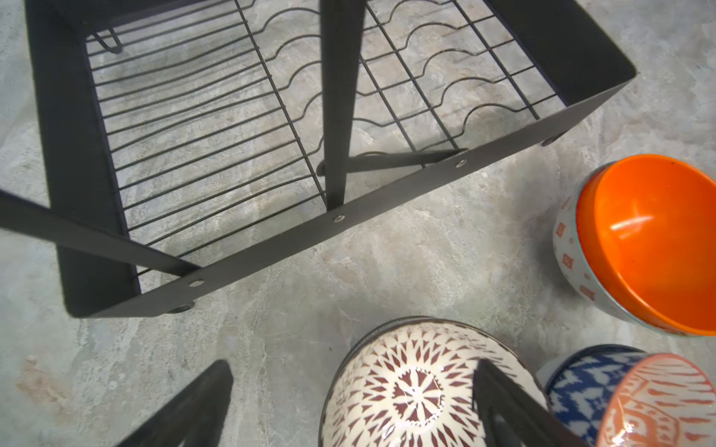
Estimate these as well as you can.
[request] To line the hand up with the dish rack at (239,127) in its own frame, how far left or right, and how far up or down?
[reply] 105 mm left; 61 mm up
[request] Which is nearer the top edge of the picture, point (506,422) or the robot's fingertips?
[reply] The robot's fingertips
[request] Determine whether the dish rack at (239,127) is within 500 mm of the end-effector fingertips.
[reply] Yes
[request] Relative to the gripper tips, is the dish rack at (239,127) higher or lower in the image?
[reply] Higher
